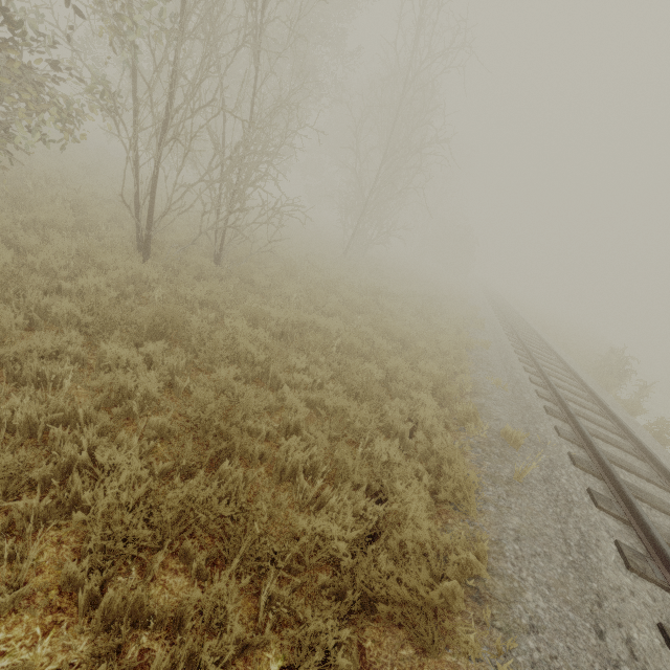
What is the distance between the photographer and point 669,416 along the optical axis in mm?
16422

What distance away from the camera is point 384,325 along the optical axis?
9062 millimetres

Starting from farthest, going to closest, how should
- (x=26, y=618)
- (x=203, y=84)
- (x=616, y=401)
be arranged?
(x=203, y=84)
(x=616, y=401)
(x=26, y=618)

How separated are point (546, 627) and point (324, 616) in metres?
2.03

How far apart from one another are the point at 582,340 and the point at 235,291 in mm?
30288

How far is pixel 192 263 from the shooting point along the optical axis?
8.47m

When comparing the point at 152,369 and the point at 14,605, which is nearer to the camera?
the point at 14,605

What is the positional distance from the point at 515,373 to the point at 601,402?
2.33 metres

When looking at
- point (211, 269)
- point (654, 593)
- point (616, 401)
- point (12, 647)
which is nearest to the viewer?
point (12, 647)

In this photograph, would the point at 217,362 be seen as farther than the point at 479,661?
Yes

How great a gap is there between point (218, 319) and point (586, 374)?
15.2 metres

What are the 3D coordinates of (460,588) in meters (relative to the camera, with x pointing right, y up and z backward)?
(1.08, -2.19, -2.89)

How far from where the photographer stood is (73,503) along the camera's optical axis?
2678 millimetres

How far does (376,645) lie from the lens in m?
2.71

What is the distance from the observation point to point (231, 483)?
3305 millimetres

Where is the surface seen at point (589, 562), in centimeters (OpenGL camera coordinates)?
(277, -247, -364)

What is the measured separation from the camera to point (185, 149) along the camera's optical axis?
6004 mm

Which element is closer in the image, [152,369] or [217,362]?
[152,369]

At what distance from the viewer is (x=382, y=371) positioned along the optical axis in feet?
22.9

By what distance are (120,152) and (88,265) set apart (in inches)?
1026

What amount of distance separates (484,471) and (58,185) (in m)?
13.4
